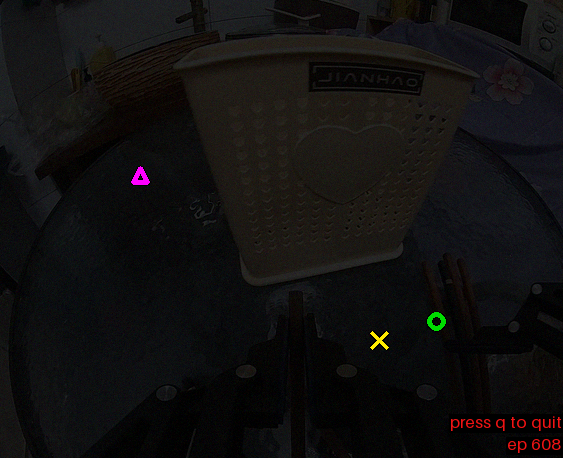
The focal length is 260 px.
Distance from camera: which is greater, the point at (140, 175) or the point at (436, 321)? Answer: The point at (140, 175).
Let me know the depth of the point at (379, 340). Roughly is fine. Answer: About 16 centimeters.
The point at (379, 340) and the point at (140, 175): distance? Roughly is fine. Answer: About 34 centimeters.
